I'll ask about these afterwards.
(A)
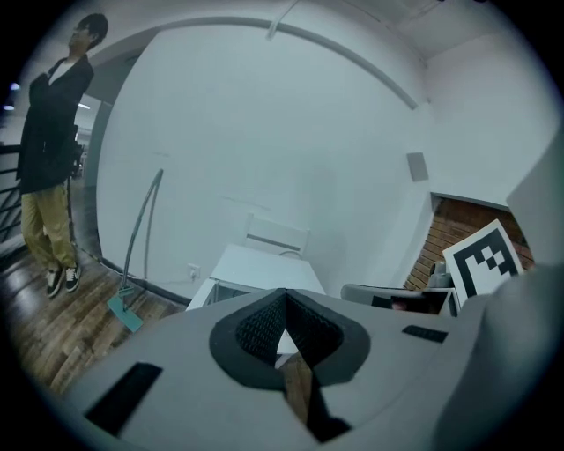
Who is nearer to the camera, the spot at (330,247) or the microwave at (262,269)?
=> The microwave at (262,269).
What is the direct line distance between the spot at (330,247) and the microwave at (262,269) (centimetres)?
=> 47.1 cm.
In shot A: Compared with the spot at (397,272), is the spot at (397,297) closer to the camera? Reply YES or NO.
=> YES.
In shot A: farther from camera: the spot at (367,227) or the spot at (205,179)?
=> The spot at (367,227).
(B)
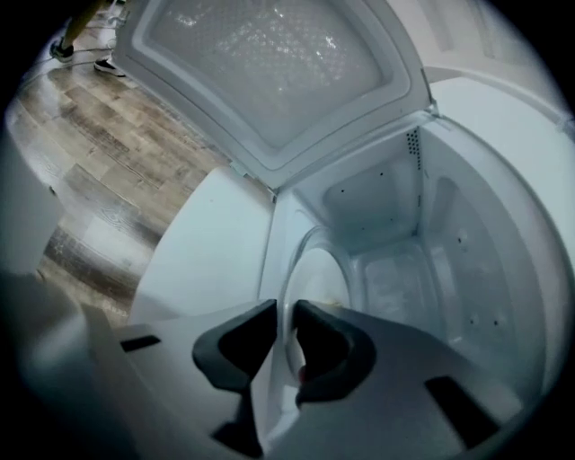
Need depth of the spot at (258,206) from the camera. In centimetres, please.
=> 18.7 cm.
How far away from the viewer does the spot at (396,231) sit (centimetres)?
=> 25.5 cm.
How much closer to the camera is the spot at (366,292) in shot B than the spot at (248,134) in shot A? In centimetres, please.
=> 29.2 cm.
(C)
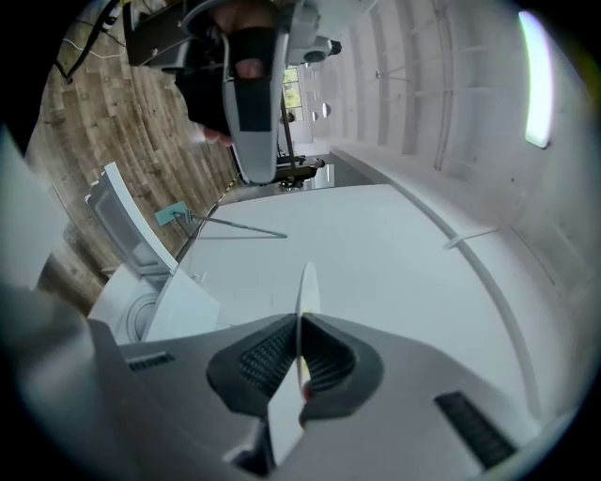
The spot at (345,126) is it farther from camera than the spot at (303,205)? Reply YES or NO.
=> YES.
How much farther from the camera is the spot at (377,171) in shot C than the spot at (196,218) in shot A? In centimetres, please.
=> 96.7 cm.
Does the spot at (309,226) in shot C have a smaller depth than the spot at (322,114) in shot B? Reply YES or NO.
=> NO.
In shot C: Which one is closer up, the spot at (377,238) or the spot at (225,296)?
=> The spot at (225,296).
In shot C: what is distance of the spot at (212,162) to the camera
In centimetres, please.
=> 151.3 cm.
